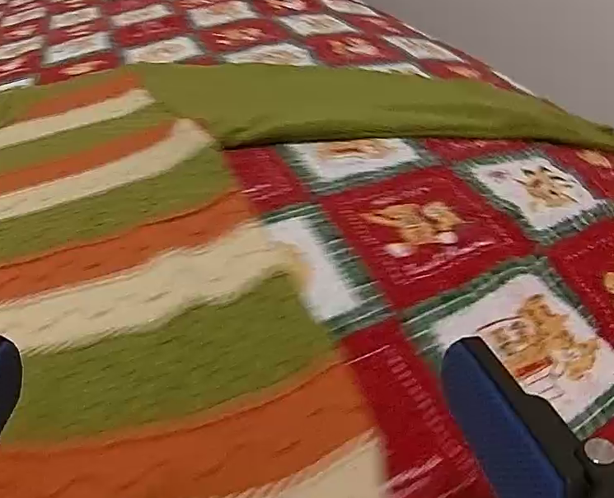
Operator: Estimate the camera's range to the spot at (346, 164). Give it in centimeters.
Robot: 31.8 centimeters
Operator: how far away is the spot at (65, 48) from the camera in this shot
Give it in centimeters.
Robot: 53.3 centimeters
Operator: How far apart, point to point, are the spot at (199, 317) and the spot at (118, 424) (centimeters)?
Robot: 5.9 centimeters
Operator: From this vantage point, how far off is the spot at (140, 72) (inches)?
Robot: 17.4 inches
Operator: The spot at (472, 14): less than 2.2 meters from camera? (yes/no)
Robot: yes
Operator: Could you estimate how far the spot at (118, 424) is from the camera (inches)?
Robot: 7.0 inches
